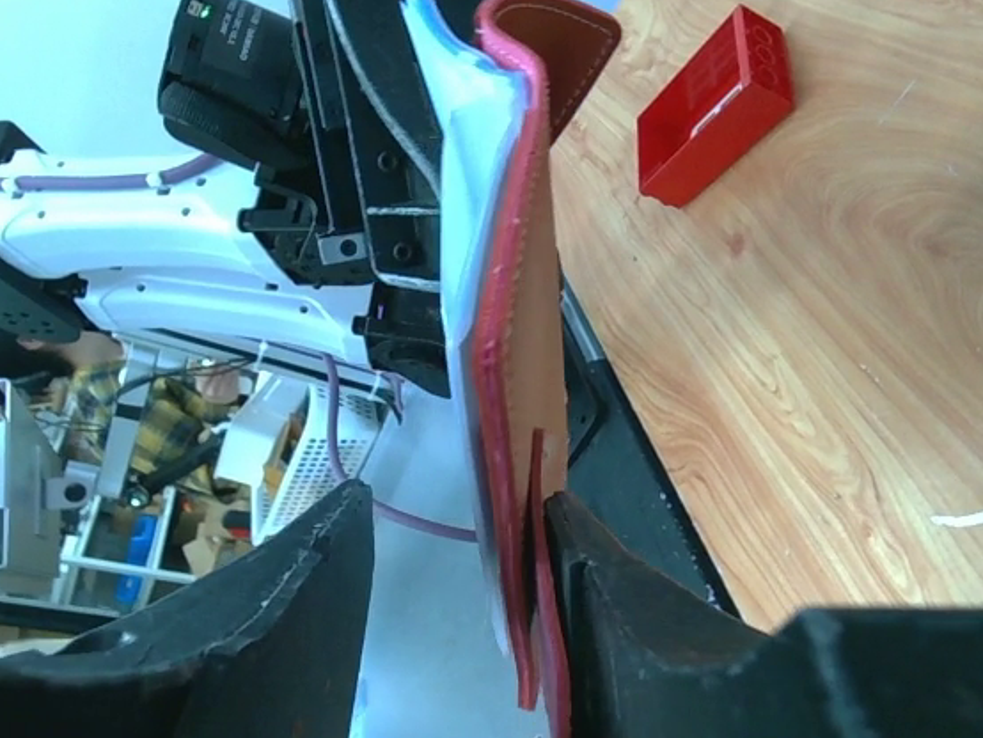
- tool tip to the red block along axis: 32cm
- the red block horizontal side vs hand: Right
